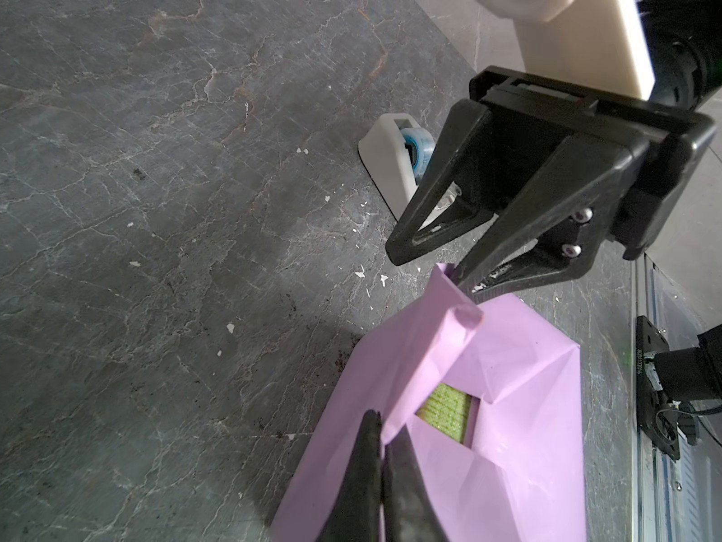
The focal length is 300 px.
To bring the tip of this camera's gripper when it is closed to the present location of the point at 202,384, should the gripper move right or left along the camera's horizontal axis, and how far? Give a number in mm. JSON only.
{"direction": "left", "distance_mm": 103}

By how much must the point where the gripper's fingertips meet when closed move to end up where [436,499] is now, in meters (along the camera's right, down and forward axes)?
(0.018, 0.023, 0.005)

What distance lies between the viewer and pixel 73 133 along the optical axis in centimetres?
21.6

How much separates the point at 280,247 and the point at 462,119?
16.8 centimetres

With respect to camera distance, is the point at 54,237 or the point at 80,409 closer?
the point at 80,409

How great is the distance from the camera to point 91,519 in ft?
0.522

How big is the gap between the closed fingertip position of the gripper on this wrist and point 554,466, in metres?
0.076

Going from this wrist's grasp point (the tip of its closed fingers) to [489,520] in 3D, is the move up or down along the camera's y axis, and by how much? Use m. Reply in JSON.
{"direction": "down", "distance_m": 0.031}

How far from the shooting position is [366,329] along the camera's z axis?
0.259 metres

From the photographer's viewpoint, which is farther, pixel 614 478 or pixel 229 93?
pixel 614 478

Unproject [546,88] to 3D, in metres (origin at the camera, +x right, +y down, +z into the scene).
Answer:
(0.082, -0.076, 0.125)

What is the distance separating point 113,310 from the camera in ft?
0.627

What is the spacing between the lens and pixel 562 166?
103 mm

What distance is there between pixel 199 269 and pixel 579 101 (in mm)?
234

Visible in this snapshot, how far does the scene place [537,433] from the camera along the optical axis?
119 millimetres

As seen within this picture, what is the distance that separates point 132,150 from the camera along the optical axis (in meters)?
0.229

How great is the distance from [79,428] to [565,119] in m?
0.263

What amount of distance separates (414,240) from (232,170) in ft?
0.599

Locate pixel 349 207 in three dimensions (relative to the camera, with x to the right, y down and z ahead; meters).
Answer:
(-0.010, -0.060, 0.298)

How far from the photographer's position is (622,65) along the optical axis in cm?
11.0

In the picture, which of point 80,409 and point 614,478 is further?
point 614,478

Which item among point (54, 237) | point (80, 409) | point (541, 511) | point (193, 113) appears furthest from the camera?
point (193, 113)

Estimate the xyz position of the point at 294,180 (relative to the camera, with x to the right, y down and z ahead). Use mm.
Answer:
(-60, -78, 281)

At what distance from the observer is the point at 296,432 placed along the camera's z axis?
20.8 centimetres

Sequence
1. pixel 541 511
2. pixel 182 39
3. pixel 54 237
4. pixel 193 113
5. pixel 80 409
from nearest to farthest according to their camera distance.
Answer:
1. pixel 541 511
2. pixel 80 409
3. pixel 54 237
4. pixel 193 113
5. pixel 182 39

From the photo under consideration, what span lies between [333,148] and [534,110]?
0.231 meters

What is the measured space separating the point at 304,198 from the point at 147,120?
128mm
